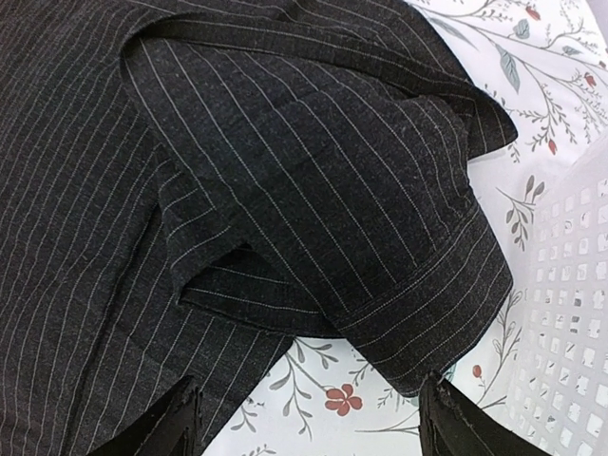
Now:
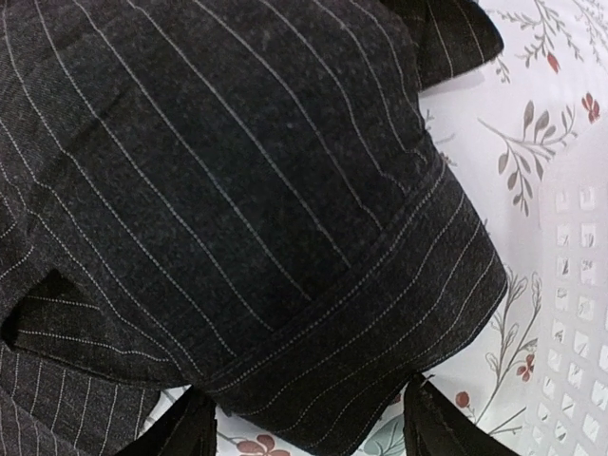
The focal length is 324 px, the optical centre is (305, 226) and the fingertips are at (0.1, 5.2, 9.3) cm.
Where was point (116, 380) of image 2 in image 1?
[265, 327]
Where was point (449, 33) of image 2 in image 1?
[486, 125]
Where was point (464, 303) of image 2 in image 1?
[489, 287]
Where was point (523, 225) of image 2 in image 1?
[520, 257]
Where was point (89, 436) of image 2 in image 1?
[217, 381]
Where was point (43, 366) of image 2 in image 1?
[186, 324]
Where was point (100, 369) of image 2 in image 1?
[253, 319]
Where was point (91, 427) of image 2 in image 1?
[220, 374]
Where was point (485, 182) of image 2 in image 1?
[498, 227]
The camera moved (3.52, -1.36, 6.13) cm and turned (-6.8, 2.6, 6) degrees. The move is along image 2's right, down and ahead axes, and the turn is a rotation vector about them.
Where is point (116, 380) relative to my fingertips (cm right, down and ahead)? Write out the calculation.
Same point in image 1: (265, 327)
Lens distortion: too large to triangulate
Depth by eye ~ 8.2 cm
Right of the camera ~ -5.9 cm
Down from the camera ~ 4.8 cm
Offset = (right, down, depth) - fingertips = (-5.9, 4.8, 8.2) - (0.1, 5.2, 9.3) = (-6.0, -0.4, -1.1) cm
Between the fingers? no
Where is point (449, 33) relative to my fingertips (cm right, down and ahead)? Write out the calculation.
Same point in image 1: (486, 125)
Lens distortion: too large to triangulate
Depth by eye ~ 9.6 cm
Right of the camera ~ 5.3 cm
Down from the camera ~ -7.0 cm
Offset = (right, down, depth) - fingertips = (5.3, -7.0, 9.6) - (0.1, 5.2, 9.3) = (5.2, -12.2, 0.3) cm
Between the fingers? no
